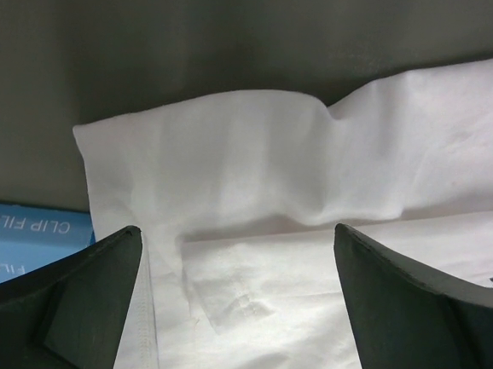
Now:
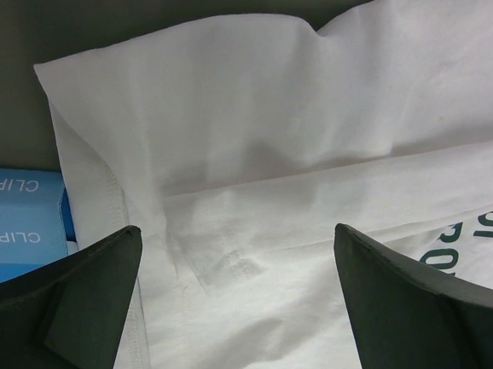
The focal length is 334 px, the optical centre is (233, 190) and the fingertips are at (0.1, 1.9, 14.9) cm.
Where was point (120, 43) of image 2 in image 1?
[150, 109]
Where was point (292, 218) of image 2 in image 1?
[302, 270]
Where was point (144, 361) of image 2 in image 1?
out of view
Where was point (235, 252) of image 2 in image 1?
[246, 296]
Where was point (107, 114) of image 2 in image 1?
[134, 171]
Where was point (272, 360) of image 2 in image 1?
out of view
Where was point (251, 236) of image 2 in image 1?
[262, 283]
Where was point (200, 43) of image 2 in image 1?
[221, 113]
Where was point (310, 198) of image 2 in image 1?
[319, 253]
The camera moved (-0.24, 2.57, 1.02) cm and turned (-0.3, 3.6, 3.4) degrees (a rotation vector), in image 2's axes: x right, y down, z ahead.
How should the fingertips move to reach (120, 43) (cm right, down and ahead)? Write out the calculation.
In image 1: (150, 109)
Lens distortion: small
Without the rotation = (150, 109) rotated by (0.3, -3.6, -3.4) degrees = (122, 111)
Shift in y = 111 − 43 = 68 px
Pixels from centre = 111 − 190 = -79 px
Depth = (focal length × move down − pixels from centre × move ahead) / shift = (334 × 2.57 − (-79) × 1.02) / 68 = (858.38 − (-80.58)) / 68 = 938.96 / 68 = 13.8 cm
Right of the camera = (x − centre x) × depth / focal length = (120 − 233) × 13.8 / 334 = -4.7 cm
Down from the camera = (y − centre y) × depth / focal length = (43 − 190) × 13.8 / 334 = -6.1 cm
From the fingertips = (right, down, depth) − fingertips = (-4.7, -6.1, 13.8) − (0.1, 1.9, 14.9) = (-4.8, -8.0, -1.1) cm
Between the fingers? no
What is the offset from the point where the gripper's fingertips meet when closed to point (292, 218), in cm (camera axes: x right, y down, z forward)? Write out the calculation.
In image 1: (302, 270)
Lens distortion: small
Without the rotation = (302, 270) rotated by (0.3, -3.6, -3.4) degrees = (285, 264)
Shift in y = 264 − 218 = 46 px
Pixels from centre = 264 − 190 = 74 px
Depth = (focal length × move down − pixels from centre × move ahead) / shift = (334 × 2.57 − 74 × 1.02) / 46 = (858.38 − 75.48) / 46 = 782.9 / 46 = 17.0 cm
Right of the camera = (x − centre x) × depth / focal length = (292 − 233) × 17.0 / 334 = 3.0 cm
Down from the camera = (y − centre y) × depth / focal length = (218 − 190) × 17.0 / 334 = 1.4 cm
From the fingertips = (right, down, depth) − fingertips = (3.0, 1.4, 17.0) − (0.1, 1.9, 14.9) = (2.9, -0.5, 2.1) cm
Between the fingers? no
